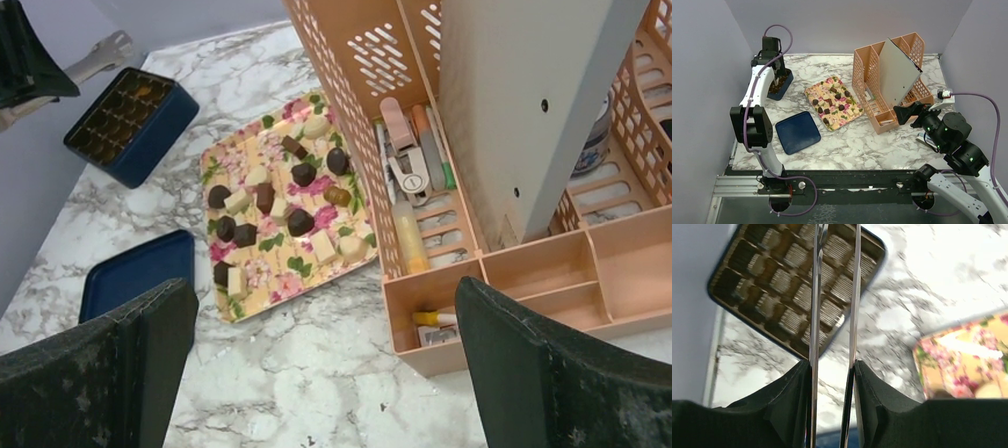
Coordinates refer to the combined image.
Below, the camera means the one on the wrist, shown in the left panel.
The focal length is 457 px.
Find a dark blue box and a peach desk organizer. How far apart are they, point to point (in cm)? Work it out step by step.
Dark blue box: at (129, 122), depth ≈ 75.0 cm
Peach desk organizer: at (524, 262), depth ≈ 37.2 cm
Offset in the image plane ≈ 54.1 cm
Depth offset = 75.0 − 37.2 = 37.8 cm
Straight-line distance = √(offset in the image plane² + depth offset²) = √(54.1² + 37.8²) = 66.0 cm
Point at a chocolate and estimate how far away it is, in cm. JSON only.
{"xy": [301, 222], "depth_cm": 54.0}
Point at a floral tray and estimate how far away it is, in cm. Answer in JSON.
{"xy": [273, 278], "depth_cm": 53.6}
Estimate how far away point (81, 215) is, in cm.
76.0
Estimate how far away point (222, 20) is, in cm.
84.4
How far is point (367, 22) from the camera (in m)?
0.457
